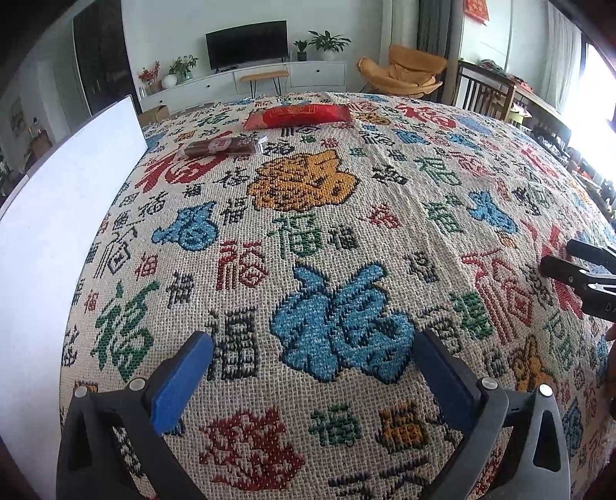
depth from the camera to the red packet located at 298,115 approximately 25 centimetres
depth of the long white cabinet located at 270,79 approximately 187 centimetres
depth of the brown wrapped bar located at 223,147 approximately 22 centimetres
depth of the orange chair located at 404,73 approximately 143 centimetres
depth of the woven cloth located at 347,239 approximately 15 centimetres
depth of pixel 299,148 approximately 23 centimetres
